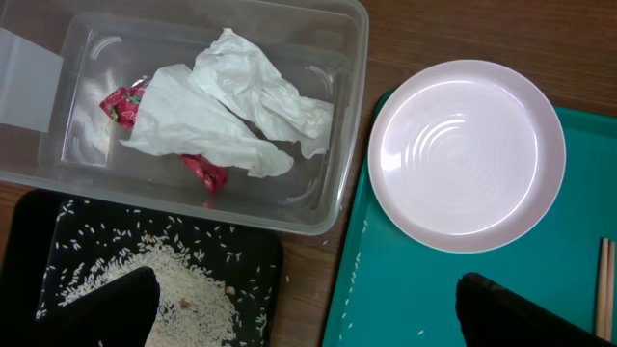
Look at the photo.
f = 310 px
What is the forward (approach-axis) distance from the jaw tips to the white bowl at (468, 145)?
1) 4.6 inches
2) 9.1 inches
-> 2
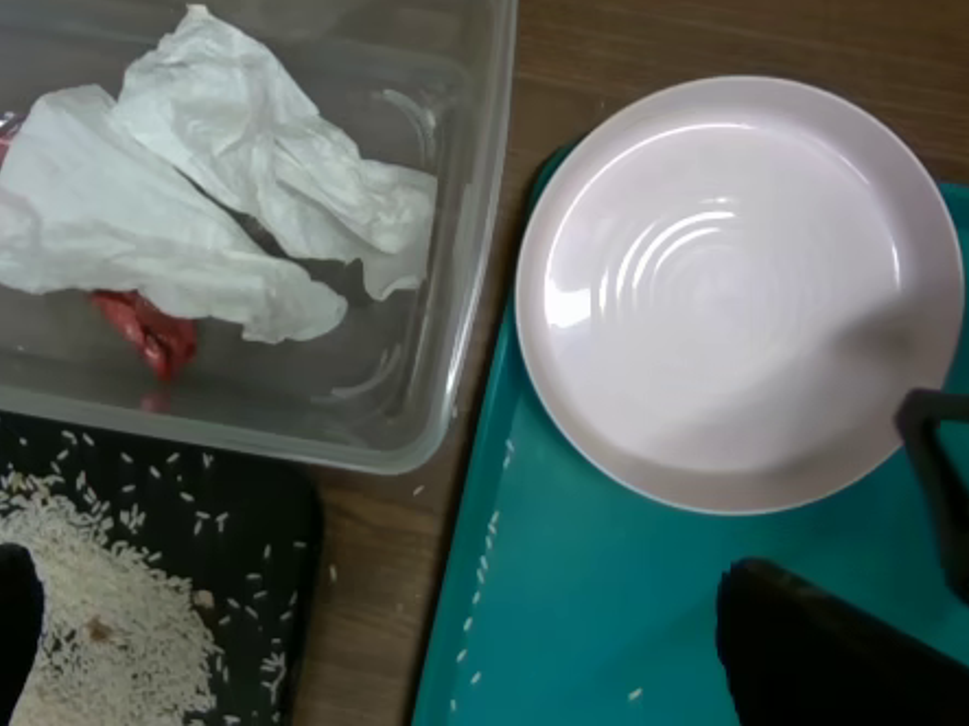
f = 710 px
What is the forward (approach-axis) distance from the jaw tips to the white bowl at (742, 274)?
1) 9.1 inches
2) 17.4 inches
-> 1
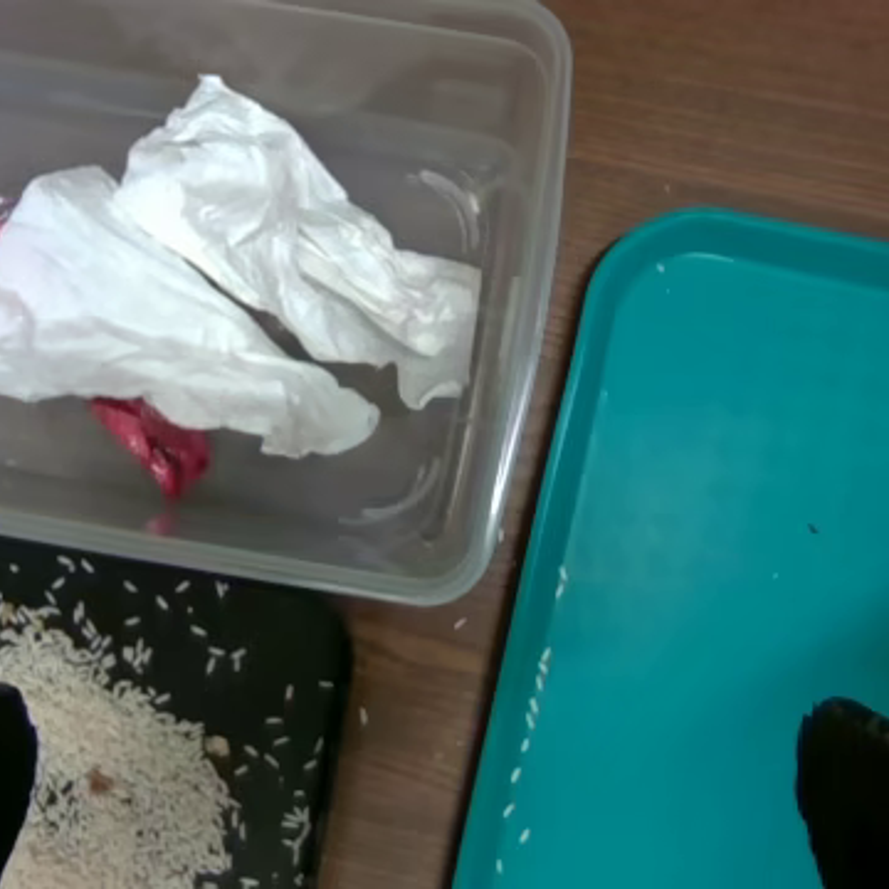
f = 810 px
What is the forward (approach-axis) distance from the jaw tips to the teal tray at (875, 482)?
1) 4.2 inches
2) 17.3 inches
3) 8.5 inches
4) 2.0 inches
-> 3
